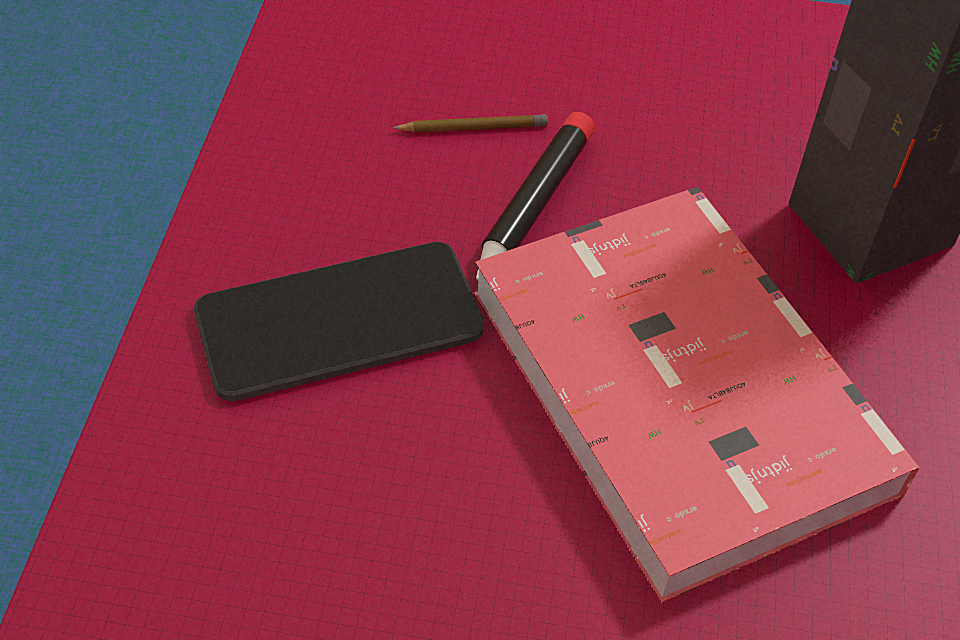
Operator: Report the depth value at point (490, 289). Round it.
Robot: 73 cm
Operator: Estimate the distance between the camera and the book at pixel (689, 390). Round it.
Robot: 68 cm
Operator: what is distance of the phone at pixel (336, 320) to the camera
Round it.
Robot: 73 cm
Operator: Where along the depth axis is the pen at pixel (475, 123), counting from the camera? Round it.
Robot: 83 cm
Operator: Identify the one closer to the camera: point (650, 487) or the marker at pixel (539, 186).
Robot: point (650, 487)
